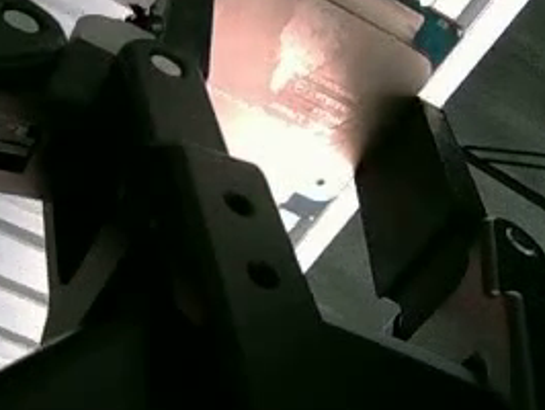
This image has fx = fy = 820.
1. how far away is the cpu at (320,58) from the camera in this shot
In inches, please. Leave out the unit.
5.7
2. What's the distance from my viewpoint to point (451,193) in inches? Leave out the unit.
5.1
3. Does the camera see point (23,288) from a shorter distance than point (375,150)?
no
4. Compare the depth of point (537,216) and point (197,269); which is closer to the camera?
point (197,269)
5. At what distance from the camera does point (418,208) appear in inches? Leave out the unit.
5.4
